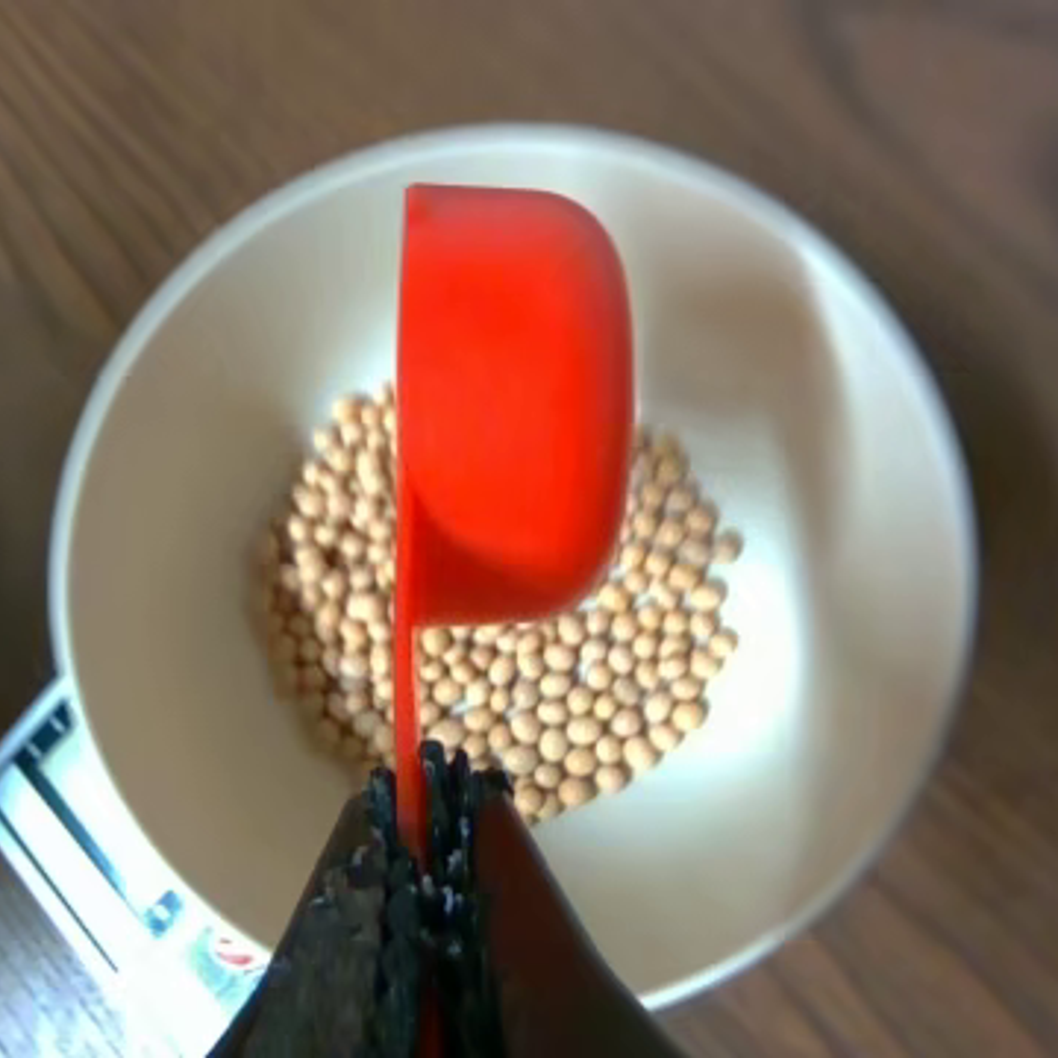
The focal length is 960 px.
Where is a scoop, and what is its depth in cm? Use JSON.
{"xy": [515, 407], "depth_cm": 10.2}
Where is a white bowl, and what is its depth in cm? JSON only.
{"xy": [697, 862], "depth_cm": 18.5}
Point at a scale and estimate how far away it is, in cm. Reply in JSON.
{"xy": [157, 944], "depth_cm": 25.6}
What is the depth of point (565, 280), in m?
0.106
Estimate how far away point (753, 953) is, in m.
0.151
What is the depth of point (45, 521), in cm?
30.7
